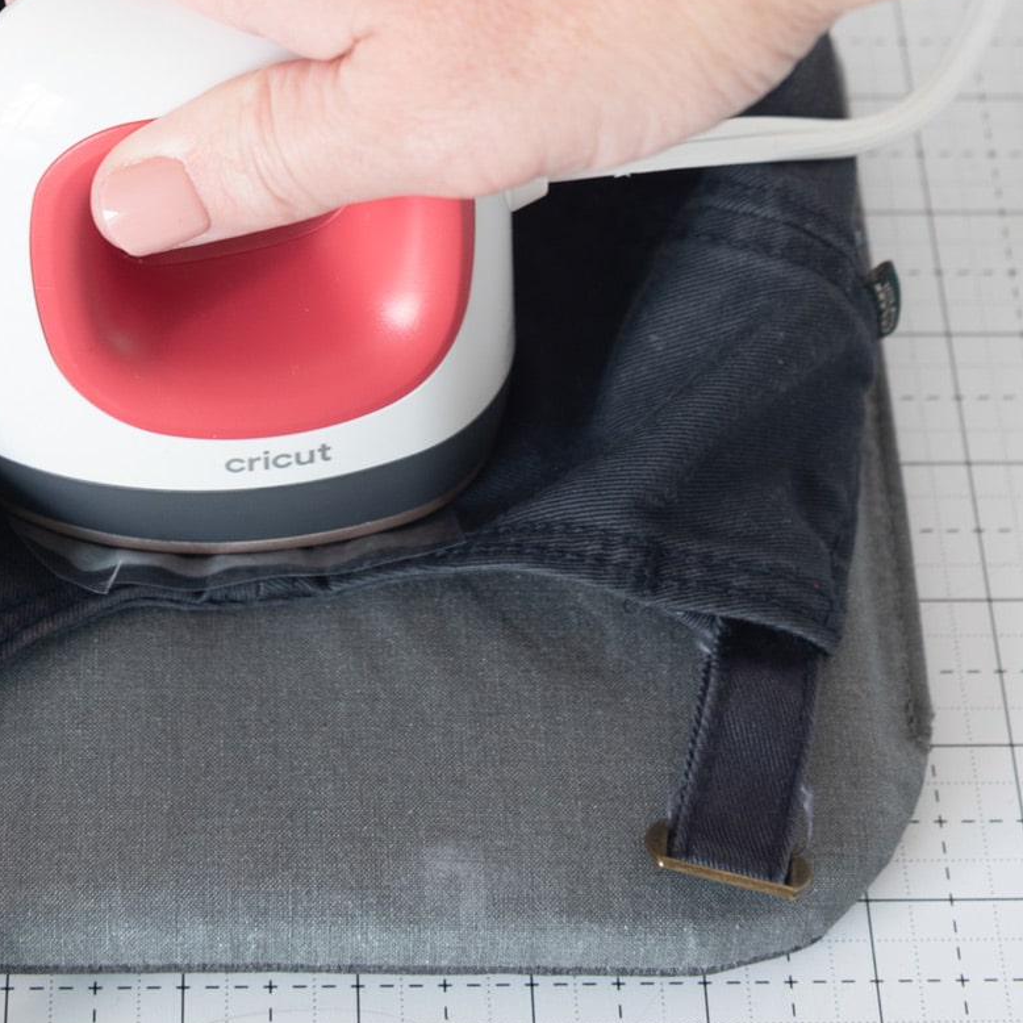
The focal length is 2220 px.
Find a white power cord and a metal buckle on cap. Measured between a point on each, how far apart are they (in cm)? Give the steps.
White power cord: at (825, 130), depth: about 35.0 cm
Metal buckle on cap: at (721, 876), depth: about 32.4 cm
Difference across the image: about 11.5 cm
Depth difference = 35.0 - 32.4 = 2.6 cm
Total distance = sqrt(difference across the image^2 + depth difference^2) = sqrt(11.5^2 + 2.6^2) = 11.8 cm
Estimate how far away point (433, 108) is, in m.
0.28
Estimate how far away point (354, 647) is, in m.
0.33
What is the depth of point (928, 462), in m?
0.39
